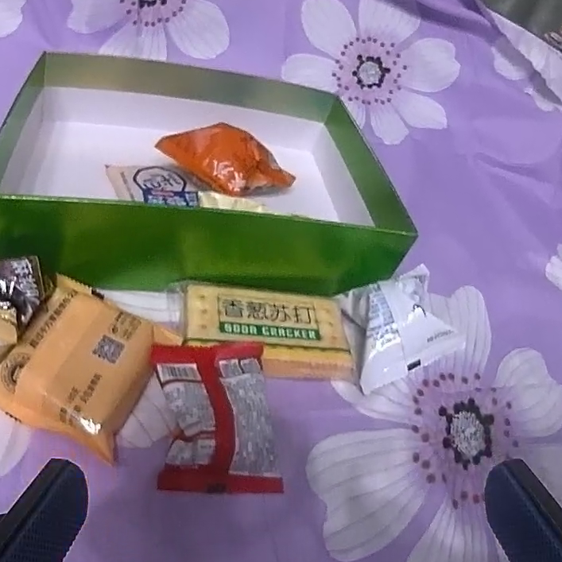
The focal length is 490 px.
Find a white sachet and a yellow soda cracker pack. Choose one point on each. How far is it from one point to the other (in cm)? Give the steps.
White sachet: at (396, 326), depth: about 29.1 cm
Yellow soda cracker pack: at (269, 326), depth: about 28.8 cm
Offset across the image: about 7.6 cm
Depth offset = 29.1 - 28.8 = 0.3 cm
Straight-line distance = sqrt(offset across the image^2 + depth offset^2) = sqrt(7.6^2 + 0.3^2) = 7.6 cm
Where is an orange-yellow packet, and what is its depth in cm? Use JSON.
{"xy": [71, 362], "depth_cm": 21.9}
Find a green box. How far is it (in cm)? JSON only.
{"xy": [181, 249], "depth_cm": 27.3}
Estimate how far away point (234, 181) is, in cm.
33.3
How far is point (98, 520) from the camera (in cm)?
20.0
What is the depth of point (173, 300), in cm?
30.0
